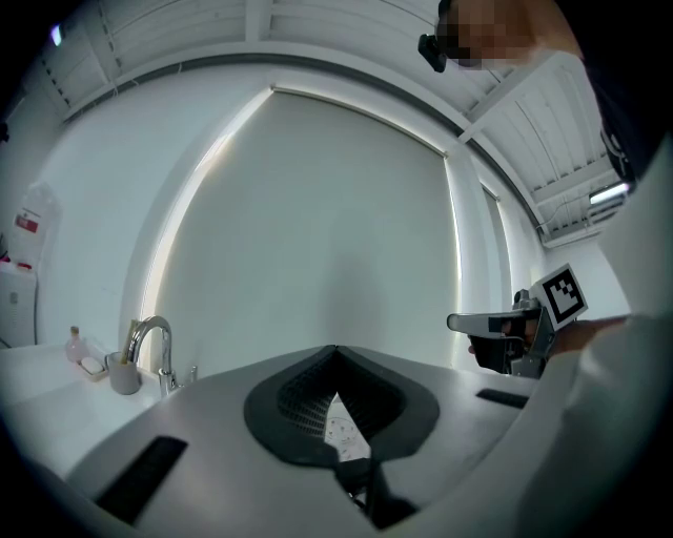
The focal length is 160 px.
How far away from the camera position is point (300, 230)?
64.4cm

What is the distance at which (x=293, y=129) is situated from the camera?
73.9 centimetres

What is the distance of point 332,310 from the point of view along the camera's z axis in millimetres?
625

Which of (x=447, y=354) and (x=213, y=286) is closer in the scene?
(x=213, y=286)

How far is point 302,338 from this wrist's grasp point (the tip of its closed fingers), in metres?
0.525

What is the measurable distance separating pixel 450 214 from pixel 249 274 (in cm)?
134.3

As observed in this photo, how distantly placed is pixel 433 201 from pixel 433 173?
326 millimetres

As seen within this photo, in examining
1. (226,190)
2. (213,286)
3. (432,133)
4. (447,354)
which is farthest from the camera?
(432,133)

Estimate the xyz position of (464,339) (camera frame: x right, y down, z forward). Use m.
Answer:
(0.817, 0.461, 0.819)

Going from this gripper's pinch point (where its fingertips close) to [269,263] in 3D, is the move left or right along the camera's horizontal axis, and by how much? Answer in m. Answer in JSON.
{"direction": "left", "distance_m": 0.270}

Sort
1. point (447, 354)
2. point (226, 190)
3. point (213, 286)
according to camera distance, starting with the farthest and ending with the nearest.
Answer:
point (447, 354) > point (226, 190) > point (213, 286)

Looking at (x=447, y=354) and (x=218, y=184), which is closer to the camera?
(x=218, y=184)

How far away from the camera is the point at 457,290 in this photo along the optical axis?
2.942 ft

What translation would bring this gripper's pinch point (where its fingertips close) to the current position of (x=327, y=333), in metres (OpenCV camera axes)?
(-0.049, 0.203, 0.491)

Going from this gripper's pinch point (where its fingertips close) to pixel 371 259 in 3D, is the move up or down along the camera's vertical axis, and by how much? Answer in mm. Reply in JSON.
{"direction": "up", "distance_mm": 99}

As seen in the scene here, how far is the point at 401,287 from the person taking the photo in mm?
750

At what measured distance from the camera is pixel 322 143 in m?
0.777

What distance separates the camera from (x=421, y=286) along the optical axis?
0.794m

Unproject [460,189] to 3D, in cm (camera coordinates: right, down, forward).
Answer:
(100.7, -65.6, 104.1)

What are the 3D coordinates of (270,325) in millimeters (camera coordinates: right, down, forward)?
(-247, 208, 542)

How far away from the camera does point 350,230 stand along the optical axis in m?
0.719

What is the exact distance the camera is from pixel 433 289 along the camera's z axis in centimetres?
82.1

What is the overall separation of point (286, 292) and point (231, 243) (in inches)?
11.47

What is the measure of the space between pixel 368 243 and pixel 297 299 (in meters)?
0.412

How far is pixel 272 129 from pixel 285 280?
34.04 inches

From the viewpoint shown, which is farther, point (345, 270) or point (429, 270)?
point (429, 270)

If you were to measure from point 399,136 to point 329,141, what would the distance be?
0.701 m
